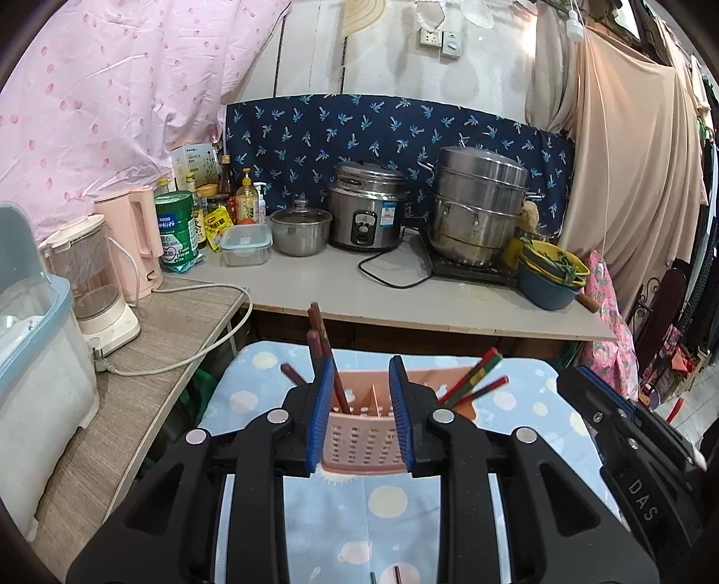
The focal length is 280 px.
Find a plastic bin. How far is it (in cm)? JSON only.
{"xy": [246, 244], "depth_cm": 69.0}
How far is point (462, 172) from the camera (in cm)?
64.1
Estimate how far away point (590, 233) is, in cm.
84.3
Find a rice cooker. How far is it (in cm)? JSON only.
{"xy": [368, 195], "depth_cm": 75.8}
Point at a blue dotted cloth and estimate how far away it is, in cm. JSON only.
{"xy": [348, 526], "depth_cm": 24.5}
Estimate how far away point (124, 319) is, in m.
0.382
